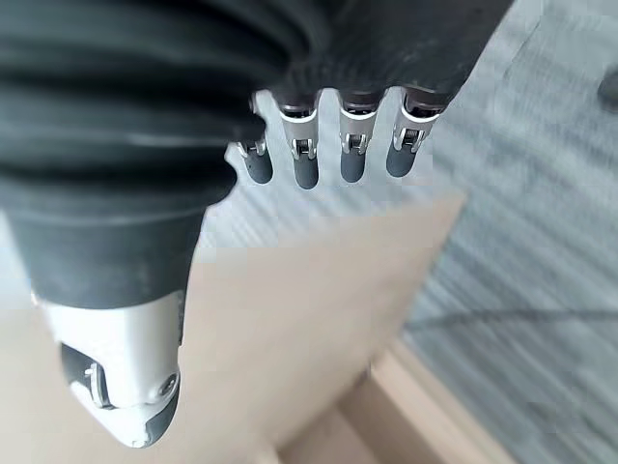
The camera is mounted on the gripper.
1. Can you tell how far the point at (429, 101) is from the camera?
11.6 centimetres
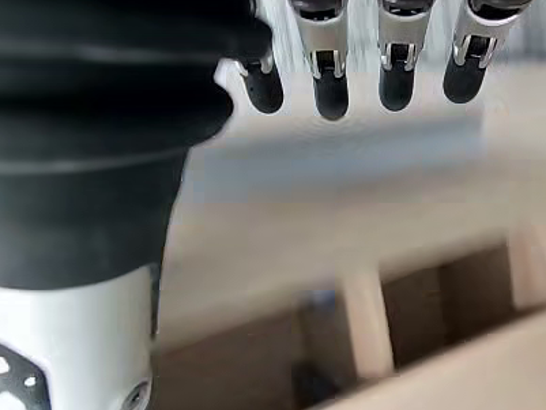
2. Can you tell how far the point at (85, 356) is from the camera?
6.9 centimetres
